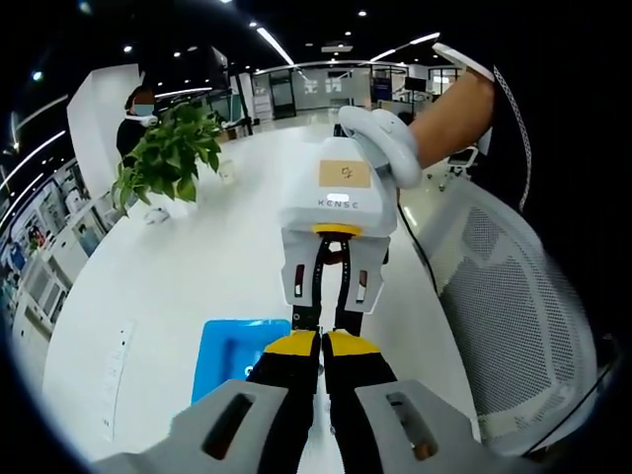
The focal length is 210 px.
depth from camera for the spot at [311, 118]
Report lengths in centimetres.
530
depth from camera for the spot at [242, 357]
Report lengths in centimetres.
24
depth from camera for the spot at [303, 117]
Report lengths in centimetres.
546
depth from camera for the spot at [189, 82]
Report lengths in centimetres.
352
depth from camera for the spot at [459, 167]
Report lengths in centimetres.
175
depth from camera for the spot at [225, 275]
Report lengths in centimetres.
37
